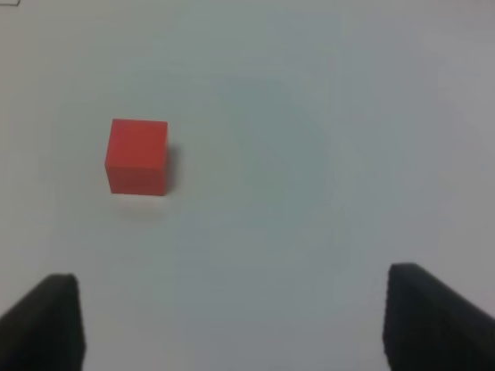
The physical width of the red cube at (135,163) comes out to 42 millimetres.
The distance between the lens and the red cube at (135,163) is 373 millimetres.
